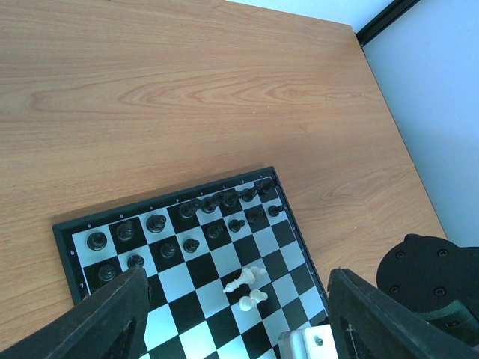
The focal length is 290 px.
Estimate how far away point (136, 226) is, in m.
0.306
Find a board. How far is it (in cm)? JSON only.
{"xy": [197, 321], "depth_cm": 30.4}
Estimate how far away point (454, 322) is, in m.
0.169
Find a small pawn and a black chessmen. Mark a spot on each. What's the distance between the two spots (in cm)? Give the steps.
Small pawn: at (273, 211), depth ≈ 39.3 cm
Black chessmen: at (97, 239), depth ≈ 28.2 cm
Offset across the image ≈ 18.5 cm
Depth offset = 39.3 - 28.2 = 11.1 cm
Straight-line distance = sqrt(offset across the image^2 + depth offset^2) = sqrt(18.5^2 + 11.1^2) = 21.6 cm
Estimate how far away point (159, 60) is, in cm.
40.5
